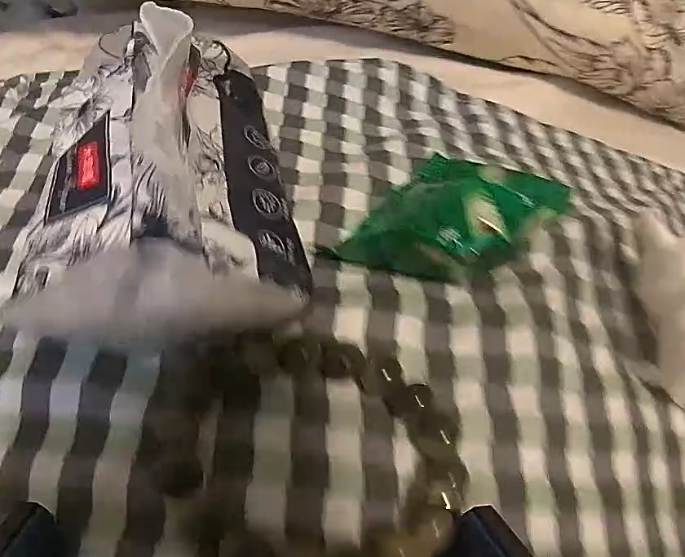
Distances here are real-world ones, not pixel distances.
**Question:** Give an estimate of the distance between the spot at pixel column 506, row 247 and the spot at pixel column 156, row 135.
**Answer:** 10.6 centimeters

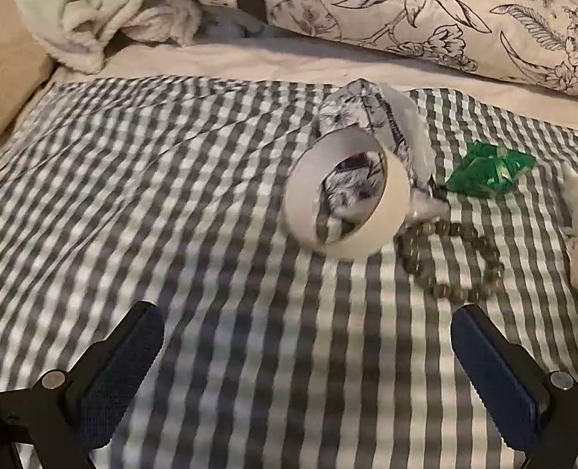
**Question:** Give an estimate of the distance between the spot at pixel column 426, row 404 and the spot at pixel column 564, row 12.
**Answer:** 53.0 centimeters

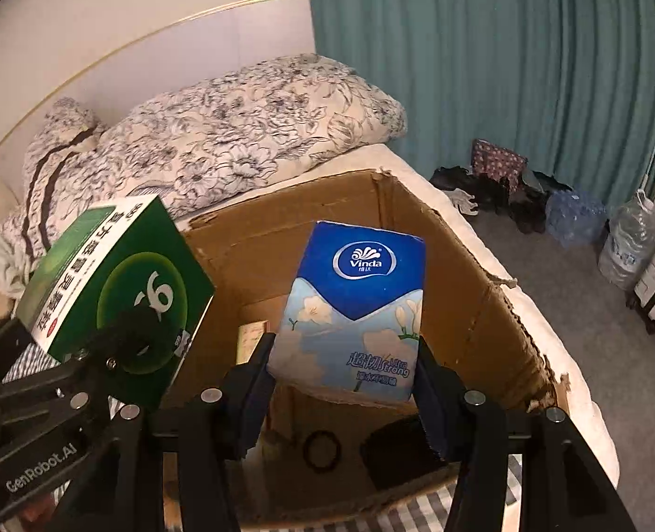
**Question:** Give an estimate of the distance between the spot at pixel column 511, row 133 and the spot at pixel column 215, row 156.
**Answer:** 182.0 centimeters

